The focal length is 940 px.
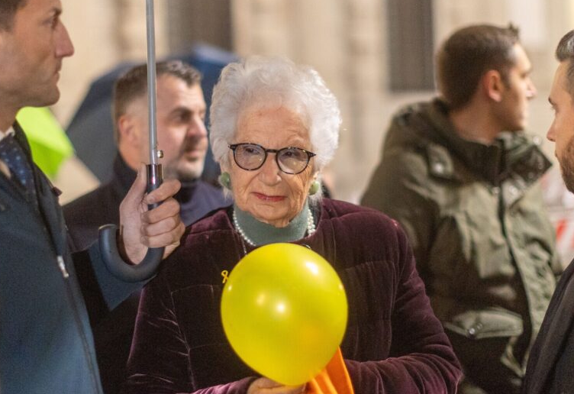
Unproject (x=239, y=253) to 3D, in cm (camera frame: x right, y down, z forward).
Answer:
(-12, 15, 244)

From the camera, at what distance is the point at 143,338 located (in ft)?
7.77

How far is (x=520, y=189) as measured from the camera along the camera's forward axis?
3.85 m

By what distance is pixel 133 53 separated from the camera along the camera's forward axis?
34.8 feet

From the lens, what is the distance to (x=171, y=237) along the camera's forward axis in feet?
7.34

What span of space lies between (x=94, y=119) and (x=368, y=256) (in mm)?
2982

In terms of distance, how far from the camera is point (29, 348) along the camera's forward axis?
190cm

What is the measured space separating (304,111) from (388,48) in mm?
11528

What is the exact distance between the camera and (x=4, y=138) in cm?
199

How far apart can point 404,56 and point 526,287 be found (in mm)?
10723

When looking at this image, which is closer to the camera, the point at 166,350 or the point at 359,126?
the point at 166,350

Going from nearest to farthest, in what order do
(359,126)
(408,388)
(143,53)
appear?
1. (408,388)
2. (143,53)
3. (359,126)

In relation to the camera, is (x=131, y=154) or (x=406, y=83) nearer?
(x=131, y=154)

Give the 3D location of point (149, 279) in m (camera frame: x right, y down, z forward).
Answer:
(-0.35, 0.21, 2.36)

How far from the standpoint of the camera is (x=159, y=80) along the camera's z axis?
3962 millimetres

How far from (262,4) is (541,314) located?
30.0 feet

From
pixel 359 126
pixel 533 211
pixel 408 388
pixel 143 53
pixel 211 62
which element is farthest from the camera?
pixel 359 126

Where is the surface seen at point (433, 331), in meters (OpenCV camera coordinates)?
(0.40, 0.36, 2.55)

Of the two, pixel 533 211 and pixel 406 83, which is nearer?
pixel 533 211

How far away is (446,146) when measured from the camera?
3.88 meters

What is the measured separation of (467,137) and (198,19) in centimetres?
842

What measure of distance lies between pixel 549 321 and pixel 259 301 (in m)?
1.01

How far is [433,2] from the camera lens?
46.4 feet
